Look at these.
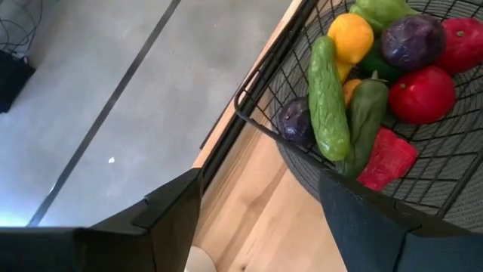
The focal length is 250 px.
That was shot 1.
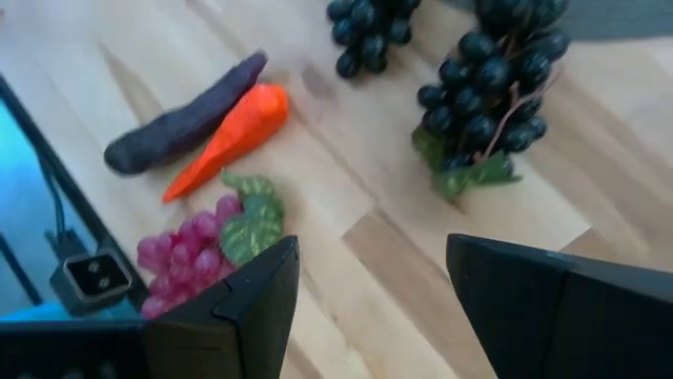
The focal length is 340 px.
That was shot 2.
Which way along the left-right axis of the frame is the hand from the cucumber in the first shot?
left
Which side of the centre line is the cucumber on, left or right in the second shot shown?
left
